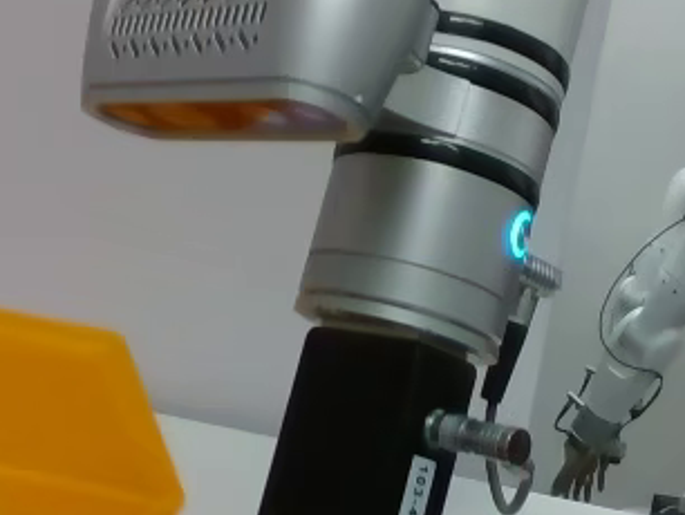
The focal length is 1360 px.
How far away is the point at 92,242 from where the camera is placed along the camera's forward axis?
0.849m

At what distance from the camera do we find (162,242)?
0.843 metres

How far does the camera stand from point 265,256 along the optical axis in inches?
32.88

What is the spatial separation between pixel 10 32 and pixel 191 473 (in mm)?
293

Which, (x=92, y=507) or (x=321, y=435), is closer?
(x=321, y=435)

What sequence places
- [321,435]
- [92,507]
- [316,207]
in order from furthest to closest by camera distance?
[316,207] → [92,507] → [321,435]

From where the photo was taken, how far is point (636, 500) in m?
2.807

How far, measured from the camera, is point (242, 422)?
33.61 inches

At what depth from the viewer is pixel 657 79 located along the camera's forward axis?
106.48 inches

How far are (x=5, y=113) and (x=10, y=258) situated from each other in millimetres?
91

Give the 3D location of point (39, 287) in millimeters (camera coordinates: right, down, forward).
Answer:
(-190, 19, 860)

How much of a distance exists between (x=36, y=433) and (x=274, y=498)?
20.0cm

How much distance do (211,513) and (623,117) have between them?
7.127ft

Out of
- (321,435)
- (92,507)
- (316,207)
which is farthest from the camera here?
(316,207)

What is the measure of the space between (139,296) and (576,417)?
4.034ft

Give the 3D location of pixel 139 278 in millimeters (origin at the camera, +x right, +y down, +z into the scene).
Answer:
(-126, 13, 849)

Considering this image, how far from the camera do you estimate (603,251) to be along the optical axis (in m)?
2.785

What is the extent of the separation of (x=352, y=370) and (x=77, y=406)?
0.665ft

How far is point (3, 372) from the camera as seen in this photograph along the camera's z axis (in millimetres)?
532

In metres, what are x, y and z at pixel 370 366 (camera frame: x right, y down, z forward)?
(0.007, 0.029, 0.356)

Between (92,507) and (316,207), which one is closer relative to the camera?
(92,507)

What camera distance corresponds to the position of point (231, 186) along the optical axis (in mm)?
831
